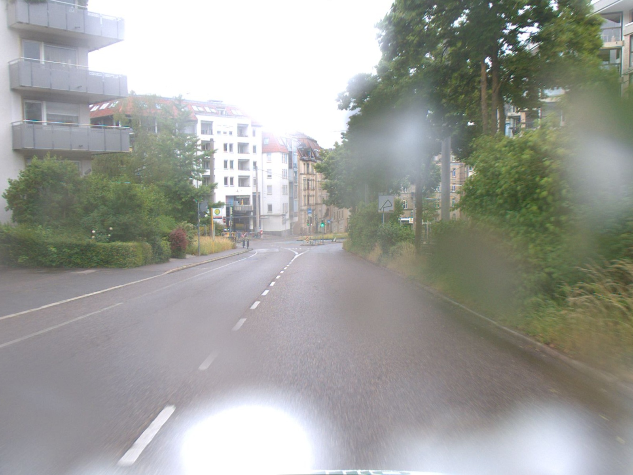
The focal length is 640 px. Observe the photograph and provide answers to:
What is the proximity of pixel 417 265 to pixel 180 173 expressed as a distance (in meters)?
40.0

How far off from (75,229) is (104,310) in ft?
54.6

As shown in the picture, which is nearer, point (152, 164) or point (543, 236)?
point (543, 236)

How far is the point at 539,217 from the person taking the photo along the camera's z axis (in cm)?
974

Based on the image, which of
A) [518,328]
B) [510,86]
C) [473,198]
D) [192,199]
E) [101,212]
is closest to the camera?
[518,328]

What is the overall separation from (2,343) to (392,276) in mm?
14580

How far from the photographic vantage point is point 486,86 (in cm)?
1584

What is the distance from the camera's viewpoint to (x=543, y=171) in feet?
31.4

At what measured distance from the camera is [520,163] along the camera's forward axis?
9.37 metres

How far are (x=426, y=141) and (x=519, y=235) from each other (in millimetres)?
16042

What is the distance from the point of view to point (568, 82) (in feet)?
43.1

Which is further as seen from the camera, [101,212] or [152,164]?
[152,164]

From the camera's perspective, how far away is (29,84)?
101ft

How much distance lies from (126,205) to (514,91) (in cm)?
1997

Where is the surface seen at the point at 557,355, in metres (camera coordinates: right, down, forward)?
(2.99, 1.39, 7.88)

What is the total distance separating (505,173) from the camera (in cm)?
982

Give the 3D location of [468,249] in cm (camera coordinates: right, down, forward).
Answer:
(331, 26, 1385)

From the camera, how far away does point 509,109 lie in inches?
668

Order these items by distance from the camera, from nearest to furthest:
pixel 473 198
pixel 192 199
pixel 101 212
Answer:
pixel 473 198, pixel 101 212, pixel 192 199

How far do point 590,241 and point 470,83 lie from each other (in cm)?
971

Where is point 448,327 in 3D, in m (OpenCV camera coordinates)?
(2.21, 1.43, 10.65)

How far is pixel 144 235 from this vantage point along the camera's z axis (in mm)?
30361

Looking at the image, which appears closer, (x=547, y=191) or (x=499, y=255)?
(x=547, y=191)
